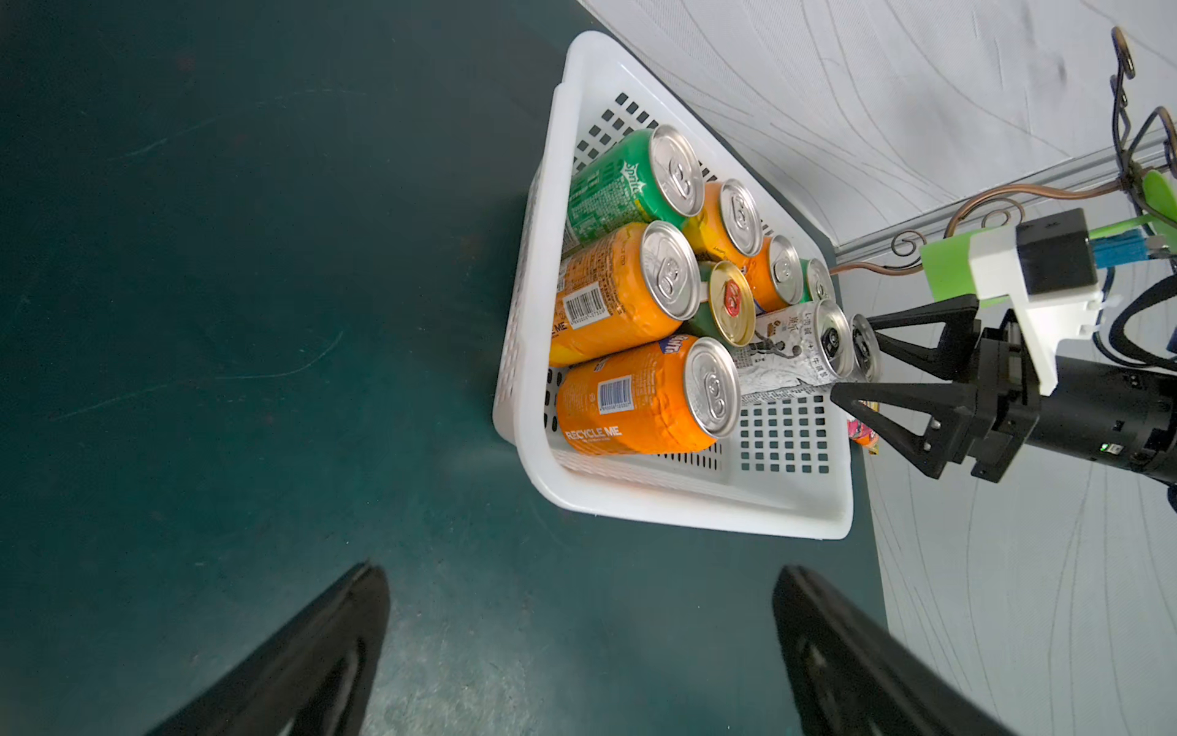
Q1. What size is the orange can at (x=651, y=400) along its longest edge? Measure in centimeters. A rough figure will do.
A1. 12 cm.

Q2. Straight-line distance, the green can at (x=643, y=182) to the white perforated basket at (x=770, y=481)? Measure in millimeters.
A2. 295 mm.

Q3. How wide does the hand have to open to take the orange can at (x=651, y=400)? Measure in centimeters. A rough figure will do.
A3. 6 cm.

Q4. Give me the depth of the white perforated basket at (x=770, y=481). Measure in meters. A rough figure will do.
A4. 0.39 m.

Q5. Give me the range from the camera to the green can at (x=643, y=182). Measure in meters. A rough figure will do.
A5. 0.24 m.

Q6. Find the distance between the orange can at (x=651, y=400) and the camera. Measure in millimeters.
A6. 225 mm.

